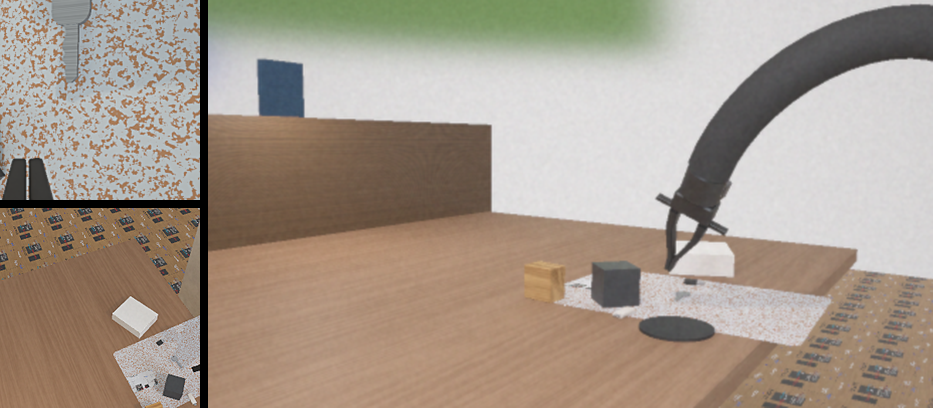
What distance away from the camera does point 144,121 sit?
0.507 ft

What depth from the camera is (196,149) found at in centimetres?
15.0

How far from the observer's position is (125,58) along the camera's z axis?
158mm

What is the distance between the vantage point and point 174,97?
0.153m

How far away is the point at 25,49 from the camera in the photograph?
0.552 ft

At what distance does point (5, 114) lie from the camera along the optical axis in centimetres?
16.9
